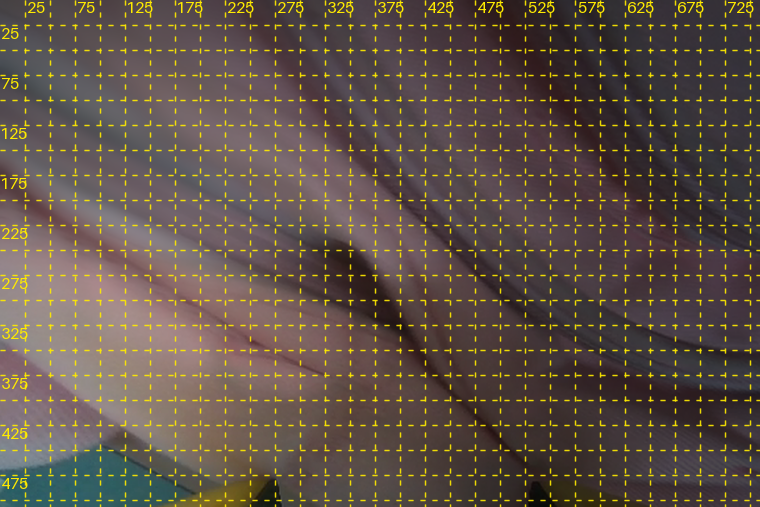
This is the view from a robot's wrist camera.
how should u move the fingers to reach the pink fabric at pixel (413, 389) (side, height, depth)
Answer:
right 0.2 cm; up 1.6 cm; forward 1.3 cm
